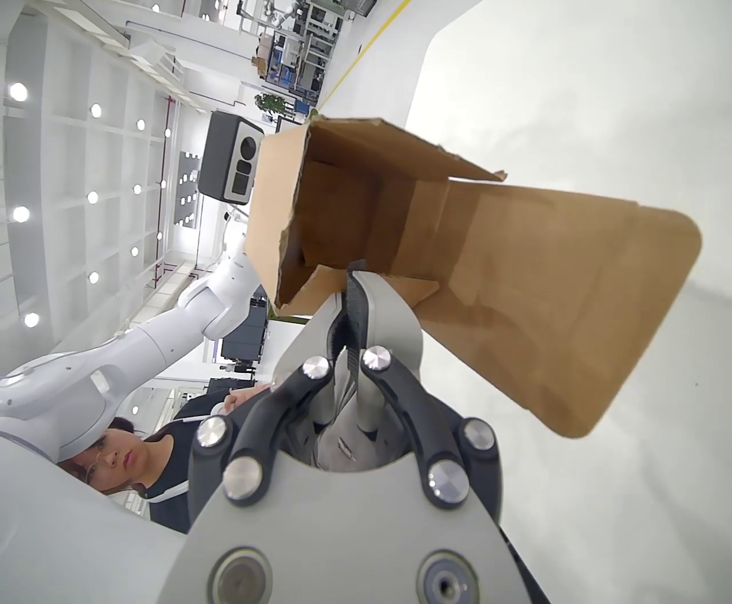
### Where along the depth axis is the surface at (379, 74), counting from the camera?
222.9 cm

### Is the surface at (151, 444) farther from the camera than the surface at (217, 423), or is it the other way around?
the surface at (151, 444)

### Say which is more distant from the camera: the surface at (372, 58) or the surface at (494, 78).
the surface at (372, 58)

### What's nearer the camera in this picture, the surface at (605, 163) or the surface at (177, 48)?
the surface at (605, 163)

### Please determine how far apart the surface at (177, 48) and the surface at (494, 78) are.
512.1 cm

